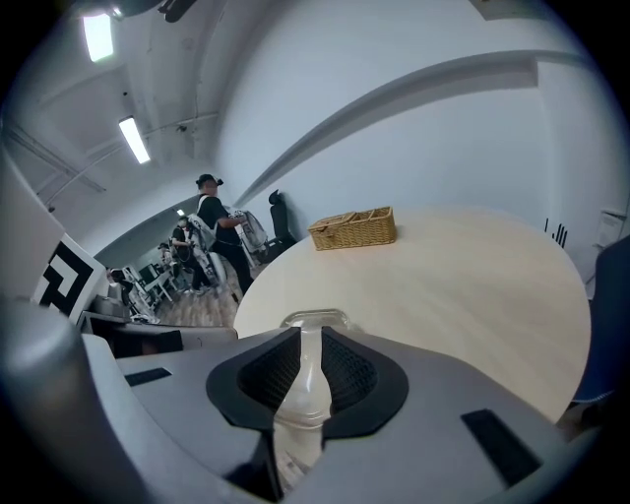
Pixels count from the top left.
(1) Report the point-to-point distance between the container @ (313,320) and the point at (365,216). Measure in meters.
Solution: 0.434 metres
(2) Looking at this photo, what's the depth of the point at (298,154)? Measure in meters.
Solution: 1.376 metres
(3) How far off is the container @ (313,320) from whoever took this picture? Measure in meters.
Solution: 0.225 metres
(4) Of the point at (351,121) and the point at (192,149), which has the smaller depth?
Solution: the point at (351,121)
